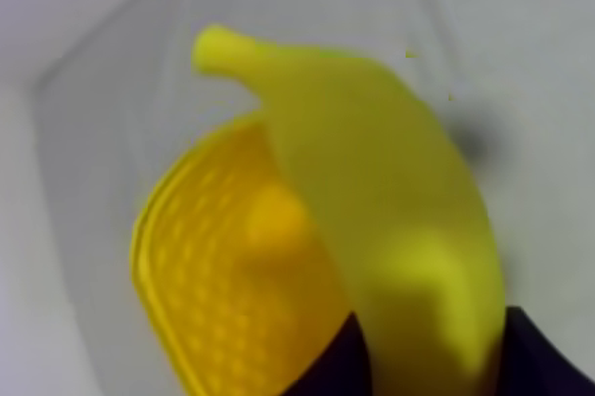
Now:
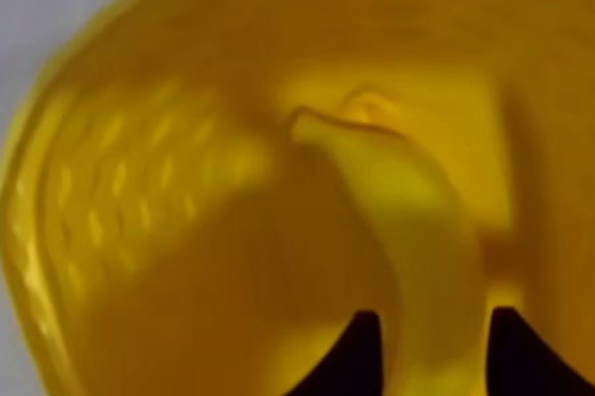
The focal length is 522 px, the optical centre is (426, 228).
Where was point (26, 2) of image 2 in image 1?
[115, 178]
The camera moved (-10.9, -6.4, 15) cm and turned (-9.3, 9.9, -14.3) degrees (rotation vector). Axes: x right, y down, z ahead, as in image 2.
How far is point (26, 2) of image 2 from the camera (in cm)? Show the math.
Match in image 1: (115, 178)
Lens distortion: too large to triangulate
Depth by eye ≈ 21.5 cm
